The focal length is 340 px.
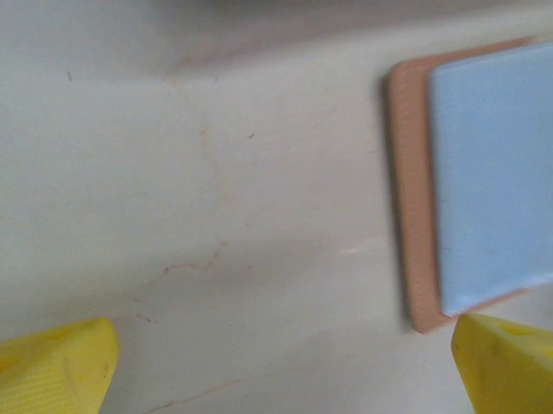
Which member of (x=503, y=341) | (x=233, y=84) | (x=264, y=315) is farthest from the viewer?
(x=264, y=315)

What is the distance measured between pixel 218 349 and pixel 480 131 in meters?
0.121

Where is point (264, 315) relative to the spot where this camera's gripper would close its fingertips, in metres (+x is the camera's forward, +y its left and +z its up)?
(0.028, 0.006, -0.004)

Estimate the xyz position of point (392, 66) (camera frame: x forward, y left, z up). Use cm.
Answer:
(11.2, -3.8, 4.6)

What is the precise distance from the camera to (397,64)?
0.110 metres

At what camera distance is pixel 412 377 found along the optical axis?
0.491ft

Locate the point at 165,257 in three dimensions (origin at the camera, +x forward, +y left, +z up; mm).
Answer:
(106, 35, -16)

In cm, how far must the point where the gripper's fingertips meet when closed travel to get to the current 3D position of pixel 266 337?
3.3

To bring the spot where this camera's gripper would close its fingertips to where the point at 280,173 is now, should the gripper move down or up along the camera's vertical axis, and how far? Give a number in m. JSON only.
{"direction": "up", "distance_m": 0.045}

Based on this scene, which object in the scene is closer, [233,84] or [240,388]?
[233,84]

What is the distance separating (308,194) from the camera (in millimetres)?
115

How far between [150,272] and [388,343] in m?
0.100

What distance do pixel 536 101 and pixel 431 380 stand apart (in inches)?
4.91

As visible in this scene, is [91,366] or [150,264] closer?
[91,366]

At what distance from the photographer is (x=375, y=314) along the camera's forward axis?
135mm

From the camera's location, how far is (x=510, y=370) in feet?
0.234

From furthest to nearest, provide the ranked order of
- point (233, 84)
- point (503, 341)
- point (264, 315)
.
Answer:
1. point (264, 315)
2. point (233, 84)
3. point (503, 341)

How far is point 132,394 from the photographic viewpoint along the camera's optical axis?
114mm

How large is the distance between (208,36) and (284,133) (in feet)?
0.115

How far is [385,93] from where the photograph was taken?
0.370ft

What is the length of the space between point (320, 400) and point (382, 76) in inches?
4.98

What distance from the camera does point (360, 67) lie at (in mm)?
109

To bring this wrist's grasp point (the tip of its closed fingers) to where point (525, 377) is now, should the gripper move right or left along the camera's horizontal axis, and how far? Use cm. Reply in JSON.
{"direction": "right", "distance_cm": 4.8}

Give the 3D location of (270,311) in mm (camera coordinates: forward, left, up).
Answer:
(121, 2, -38)

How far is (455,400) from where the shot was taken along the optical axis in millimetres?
162

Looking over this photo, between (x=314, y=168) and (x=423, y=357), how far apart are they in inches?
3.99

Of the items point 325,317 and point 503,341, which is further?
point 325,317
